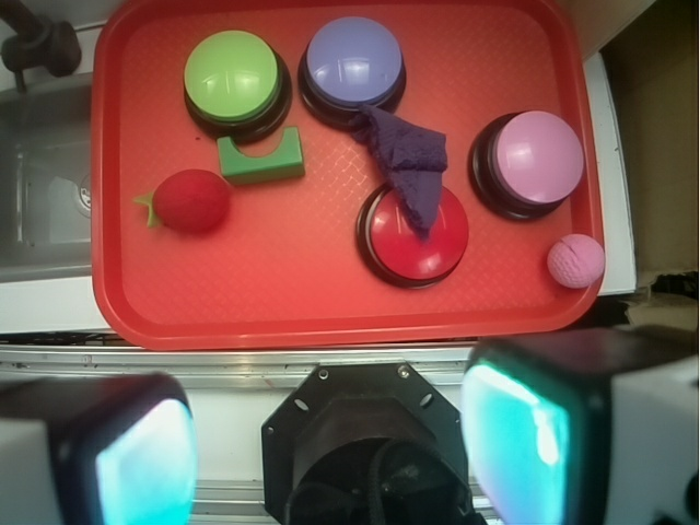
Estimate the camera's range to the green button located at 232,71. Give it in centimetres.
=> about 25.7 cm
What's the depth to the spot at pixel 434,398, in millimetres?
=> about 263 mm
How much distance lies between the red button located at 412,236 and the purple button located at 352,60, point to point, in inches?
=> about 5.3 in
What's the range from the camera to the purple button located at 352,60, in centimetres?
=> about 25.8 cm
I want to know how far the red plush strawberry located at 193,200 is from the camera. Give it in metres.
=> about 0.248 m
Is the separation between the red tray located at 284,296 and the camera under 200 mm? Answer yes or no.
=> no
